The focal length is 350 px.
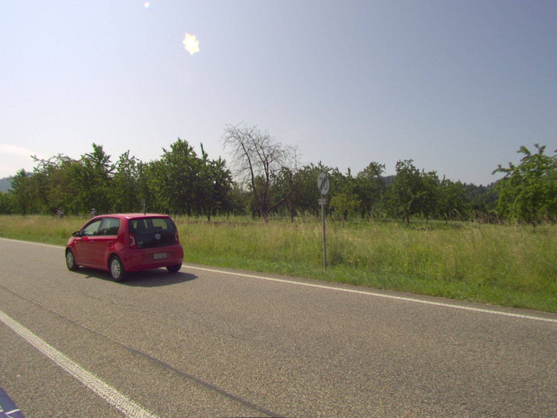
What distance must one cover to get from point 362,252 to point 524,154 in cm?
1491

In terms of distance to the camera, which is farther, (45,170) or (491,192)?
(45,170)

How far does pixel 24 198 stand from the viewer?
48.3 metres

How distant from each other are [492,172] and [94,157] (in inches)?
1490

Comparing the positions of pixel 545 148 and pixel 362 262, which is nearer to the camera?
pixel 362 262

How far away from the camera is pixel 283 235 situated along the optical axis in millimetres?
11688

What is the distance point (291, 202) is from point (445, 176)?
19.5 meters

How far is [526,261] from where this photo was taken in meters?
7.49

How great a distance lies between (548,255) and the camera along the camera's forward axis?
25.8 feet

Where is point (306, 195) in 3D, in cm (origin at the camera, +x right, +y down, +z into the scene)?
(353, -173, 4508)

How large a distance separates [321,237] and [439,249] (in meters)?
3.42

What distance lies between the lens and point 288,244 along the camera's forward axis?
11561mm

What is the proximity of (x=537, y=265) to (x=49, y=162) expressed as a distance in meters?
50.5

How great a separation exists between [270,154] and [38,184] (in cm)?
3609

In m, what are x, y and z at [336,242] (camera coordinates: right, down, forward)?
(1.80, 1.01, 10.94)

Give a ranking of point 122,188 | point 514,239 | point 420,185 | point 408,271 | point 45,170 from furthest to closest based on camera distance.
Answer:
point 45,170 → point 420,185 → point 122,188 → point 514,239 → point 408,271

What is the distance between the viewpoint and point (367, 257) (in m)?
9.59

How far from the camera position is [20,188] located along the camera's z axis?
48.0m

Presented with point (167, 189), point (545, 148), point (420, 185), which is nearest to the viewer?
point (545, 148)

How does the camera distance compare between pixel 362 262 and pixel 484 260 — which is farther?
pixel 362 262

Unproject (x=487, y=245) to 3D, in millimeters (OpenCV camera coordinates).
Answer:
(5183, 889, 8949)

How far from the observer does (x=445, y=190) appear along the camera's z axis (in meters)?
44.7

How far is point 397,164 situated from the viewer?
1512 inches
